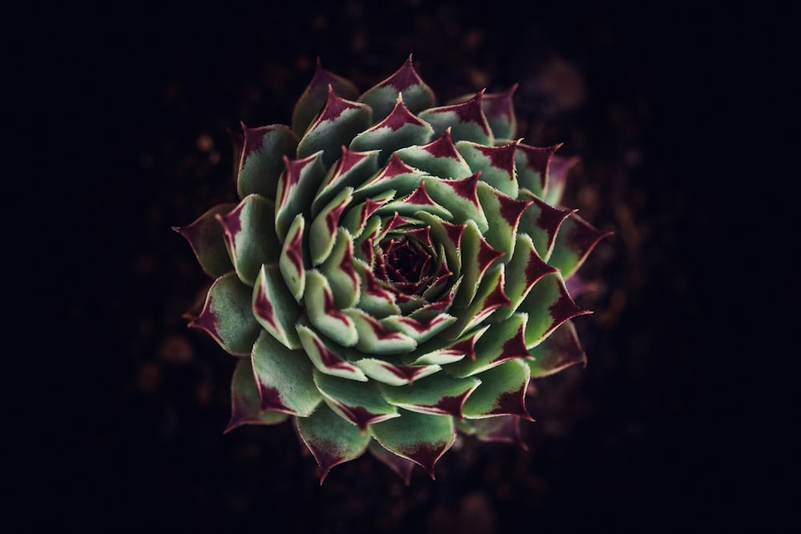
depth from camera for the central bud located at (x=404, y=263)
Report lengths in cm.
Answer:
17.8
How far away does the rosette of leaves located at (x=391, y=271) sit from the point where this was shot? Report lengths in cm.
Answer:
17.5
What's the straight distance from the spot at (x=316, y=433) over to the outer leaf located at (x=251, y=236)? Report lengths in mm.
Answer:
37
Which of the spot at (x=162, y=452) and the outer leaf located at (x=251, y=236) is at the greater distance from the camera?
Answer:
spot at (x=162, y=452)
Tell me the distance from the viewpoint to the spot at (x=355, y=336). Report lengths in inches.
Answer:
6.5
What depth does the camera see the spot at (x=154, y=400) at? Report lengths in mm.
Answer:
235
